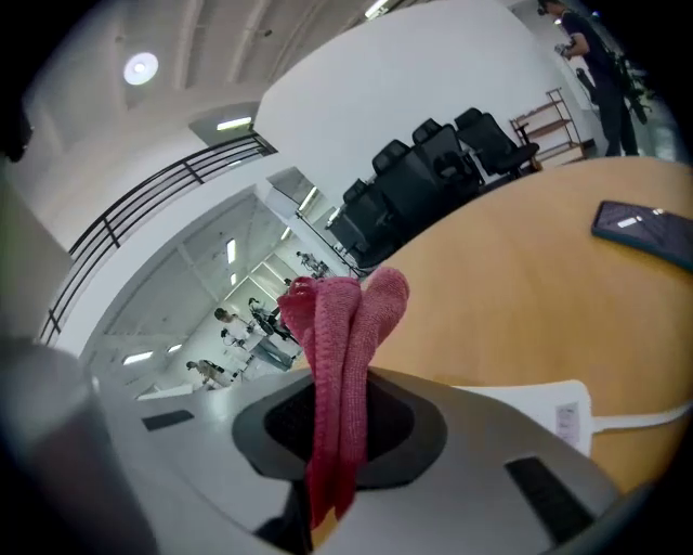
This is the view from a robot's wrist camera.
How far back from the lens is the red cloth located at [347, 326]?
8.7 cm
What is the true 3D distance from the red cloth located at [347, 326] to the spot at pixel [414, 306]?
21.1 cm
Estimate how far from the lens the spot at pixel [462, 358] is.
14.2 cm
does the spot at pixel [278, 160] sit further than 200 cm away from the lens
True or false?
True
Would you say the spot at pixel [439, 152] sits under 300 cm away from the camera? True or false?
True
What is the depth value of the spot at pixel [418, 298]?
26.9 cm
